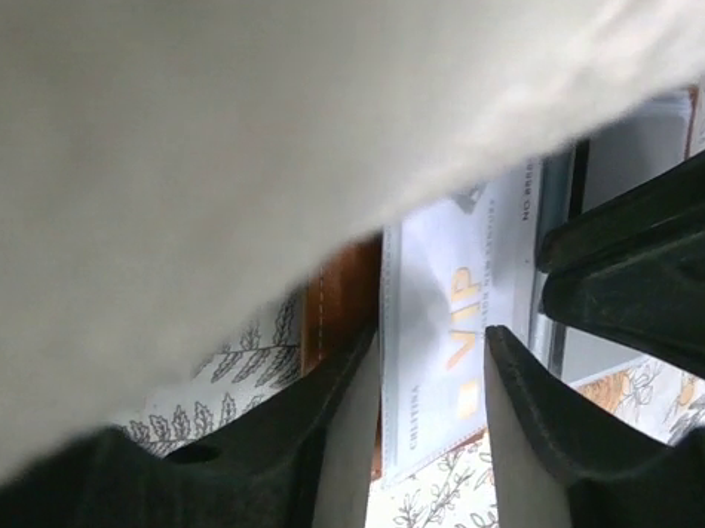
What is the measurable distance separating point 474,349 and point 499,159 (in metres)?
0.052

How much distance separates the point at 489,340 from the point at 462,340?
0.146 ft

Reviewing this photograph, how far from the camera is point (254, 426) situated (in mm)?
86

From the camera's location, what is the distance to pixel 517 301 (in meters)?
0.177

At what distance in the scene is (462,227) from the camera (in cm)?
15.8

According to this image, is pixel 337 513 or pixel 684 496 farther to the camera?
pixel 337 513

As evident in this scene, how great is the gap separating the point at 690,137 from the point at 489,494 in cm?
14.7

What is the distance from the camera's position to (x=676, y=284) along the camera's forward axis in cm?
14.2

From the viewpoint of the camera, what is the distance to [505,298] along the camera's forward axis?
0.174 meters

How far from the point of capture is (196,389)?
0.144 meters

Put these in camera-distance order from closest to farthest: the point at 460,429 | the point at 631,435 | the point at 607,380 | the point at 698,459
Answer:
1. the point at 698,459
2. the point at 631,435
3. the point at 460,429
4. the point at 607,380

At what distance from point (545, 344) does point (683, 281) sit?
55 mm

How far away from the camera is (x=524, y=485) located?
7.4cm

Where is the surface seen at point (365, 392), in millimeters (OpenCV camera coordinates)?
(3, 22, 109)

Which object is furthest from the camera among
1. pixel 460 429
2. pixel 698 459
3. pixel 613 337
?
pixel 460 429

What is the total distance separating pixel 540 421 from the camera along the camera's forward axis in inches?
3.24

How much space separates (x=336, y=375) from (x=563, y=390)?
0.037m

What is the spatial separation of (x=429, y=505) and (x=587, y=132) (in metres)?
0.123

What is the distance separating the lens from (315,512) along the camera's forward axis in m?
0.068

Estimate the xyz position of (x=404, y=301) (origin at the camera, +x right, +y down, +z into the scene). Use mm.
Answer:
(13, 9, 154)

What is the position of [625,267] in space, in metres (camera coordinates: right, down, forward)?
(0.065, 0.001, 0.144)

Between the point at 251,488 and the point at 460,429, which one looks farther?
the point at 460,429

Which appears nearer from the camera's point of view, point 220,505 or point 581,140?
point 220,505
